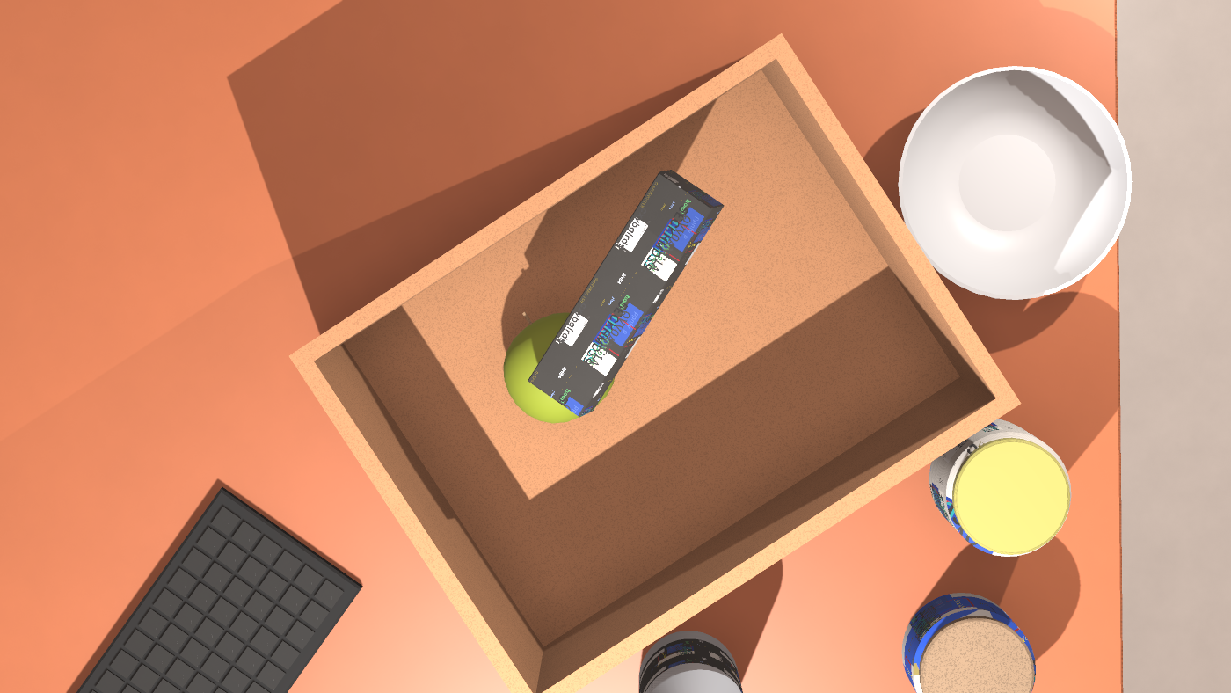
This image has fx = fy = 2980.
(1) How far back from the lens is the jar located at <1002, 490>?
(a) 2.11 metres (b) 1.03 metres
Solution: a
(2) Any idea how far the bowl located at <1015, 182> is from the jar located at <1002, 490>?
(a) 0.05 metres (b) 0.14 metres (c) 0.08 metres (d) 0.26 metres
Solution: d
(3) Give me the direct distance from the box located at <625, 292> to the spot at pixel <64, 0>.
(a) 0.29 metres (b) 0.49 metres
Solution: b
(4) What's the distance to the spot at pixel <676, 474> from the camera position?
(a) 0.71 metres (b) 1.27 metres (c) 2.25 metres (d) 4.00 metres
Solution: c
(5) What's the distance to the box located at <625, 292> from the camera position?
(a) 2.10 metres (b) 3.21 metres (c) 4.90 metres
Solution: a
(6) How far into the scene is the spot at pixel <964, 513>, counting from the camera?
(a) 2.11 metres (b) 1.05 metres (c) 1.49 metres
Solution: a
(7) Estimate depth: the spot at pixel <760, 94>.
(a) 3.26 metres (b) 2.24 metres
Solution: b
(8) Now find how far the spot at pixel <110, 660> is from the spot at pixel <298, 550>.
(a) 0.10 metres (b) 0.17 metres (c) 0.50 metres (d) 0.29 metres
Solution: b
